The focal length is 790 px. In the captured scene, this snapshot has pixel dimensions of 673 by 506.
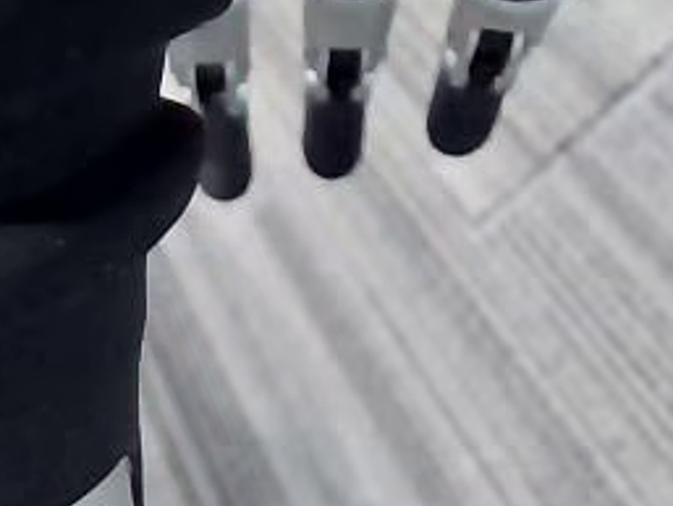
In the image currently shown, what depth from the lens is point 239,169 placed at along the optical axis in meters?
0.174

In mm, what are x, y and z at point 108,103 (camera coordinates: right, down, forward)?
(-16, -10, 55)

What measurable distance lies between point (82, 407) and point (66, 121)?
25 millimetres

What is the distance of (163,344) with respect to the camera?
0.582m

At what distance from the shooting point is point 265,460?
495 mm

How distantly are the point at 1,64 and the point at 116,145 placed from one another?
0.013m

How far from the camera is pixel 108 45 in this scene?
0.170ft

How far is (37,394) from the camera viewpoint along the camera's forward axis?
0.061 meters

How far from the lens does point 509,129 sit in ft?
1.485

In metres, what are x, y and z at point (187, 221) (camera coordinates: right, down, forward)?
(-0.112, -0.023, 0.594)

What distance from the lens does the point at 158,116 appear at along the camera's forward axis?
0.064 metres

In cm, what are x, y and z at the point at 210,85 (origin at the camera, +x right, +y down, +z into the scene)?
(-2.4, -3.2, 15.0)

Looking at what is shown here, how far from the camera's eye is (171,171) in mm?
64

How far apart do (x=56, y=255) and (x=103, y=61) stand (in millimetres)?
14

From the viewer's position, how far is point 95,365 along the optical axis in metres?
0.064
